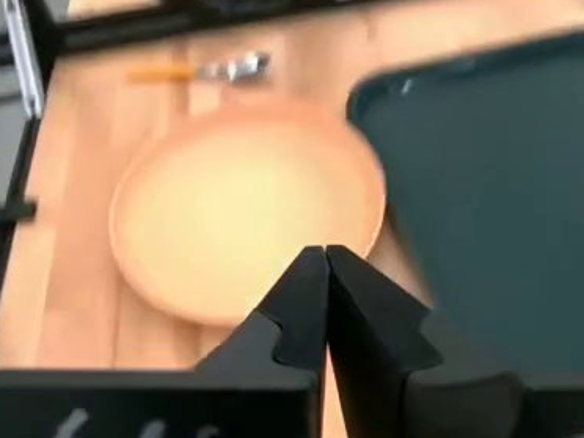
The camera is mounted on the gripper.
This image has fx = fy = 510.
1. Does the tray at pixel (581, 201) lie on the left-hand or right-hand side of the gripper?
right
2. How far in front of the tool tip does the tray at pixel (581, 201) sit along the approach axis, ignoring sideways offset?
31.6 centimeters
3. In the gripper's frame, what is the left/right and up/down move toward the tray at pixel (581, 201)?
right 26.2 centimeters, down 12.3 centimeters
